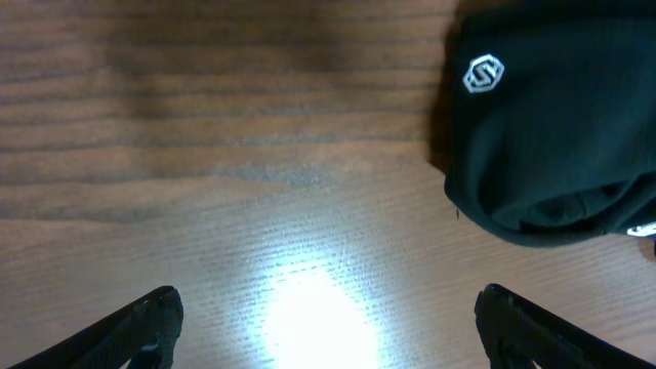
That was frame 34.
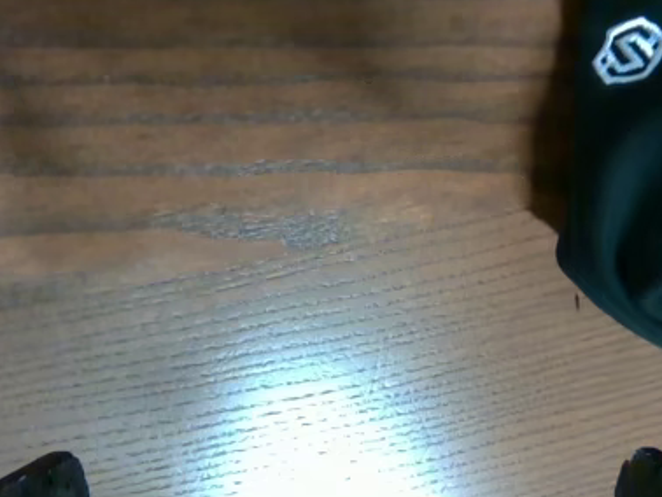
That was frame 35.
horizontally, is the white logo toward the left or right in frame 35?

right

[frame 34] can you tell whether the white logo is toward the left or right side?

right

